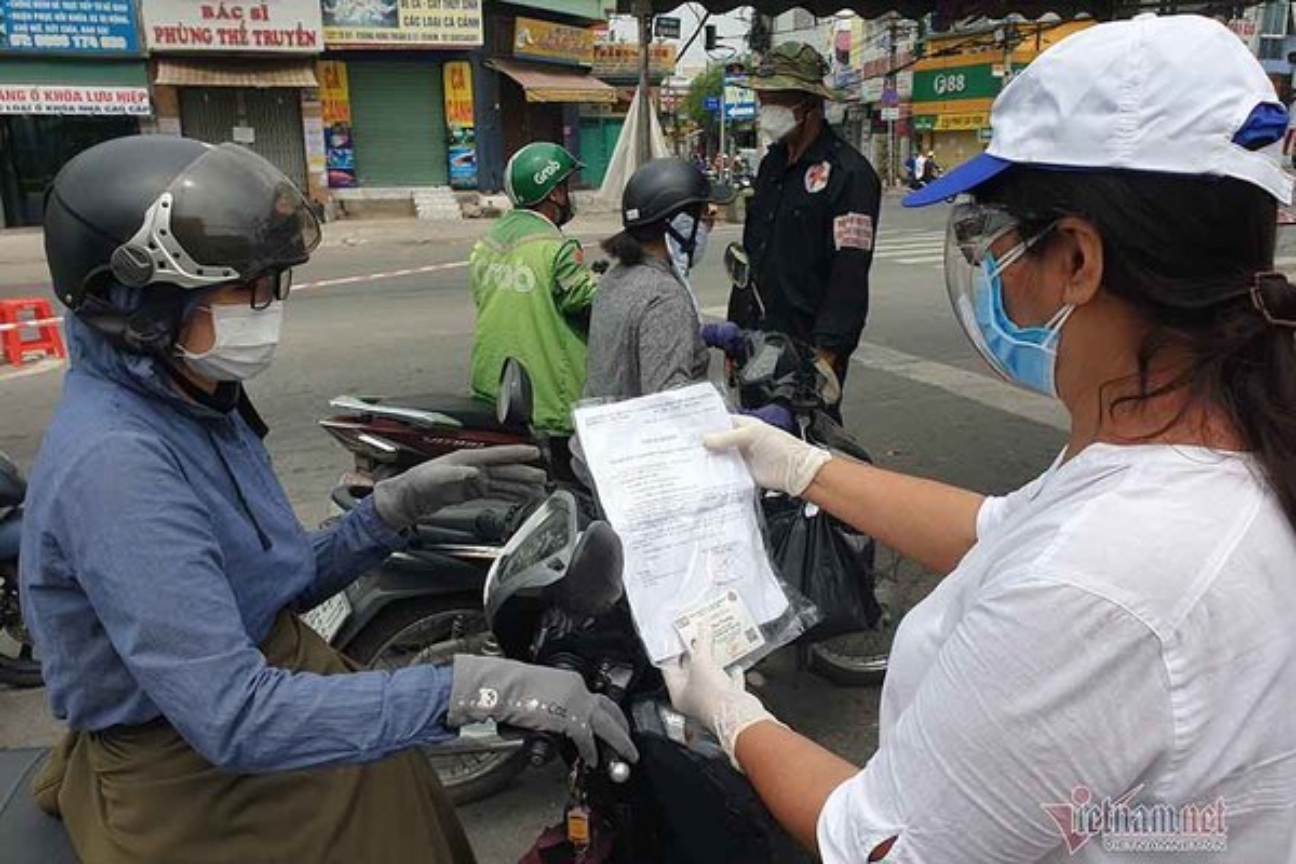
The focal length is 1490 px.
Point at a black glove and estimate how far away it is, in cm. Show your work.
Position in the image: (536, 705)
Endpoints: (454, 677), (629, 733)
Apparent size = sqrt((629 - 454)^2 + (733 - 677)^2) = 184 px
Physical size: about 19.7 cm
Distance from the camera = focal length * physical size / apparent size = 1490 * 19.7 / 184 = 159.5 cm
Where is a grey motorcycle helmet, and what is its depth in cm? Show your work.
Position in the image: (169, 232)
Endpoints: (46, 253), (309, 206)
Apparent size = sqrt((309 - 46)^2 + (253 - 206)^2) = 267 px
Physical size: about 29.5 cm
Distance from the camera = focal length * physical size / apparent size = 1490 * 29.5 / 267 = 164.6 cm
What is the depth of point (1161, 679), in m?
1.19
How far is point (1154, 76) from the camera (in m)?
1.22
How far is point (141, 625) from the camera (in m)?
1.50
